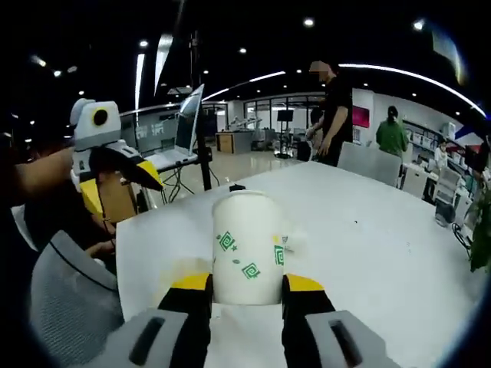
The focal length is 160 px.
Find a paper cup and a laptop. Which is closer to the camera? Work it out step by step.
Paper cup: at (248, 218), depth ≈ 11.1 cm
Laptop: at (182, 141), depth ≈ 57.3 cm
Compare the depths: 11.1 < 57.3
Closer to the camera: paper cup
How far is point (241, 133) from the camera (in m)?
4.627
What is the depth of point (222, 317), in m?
0.197
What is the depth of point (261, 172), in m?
3.178
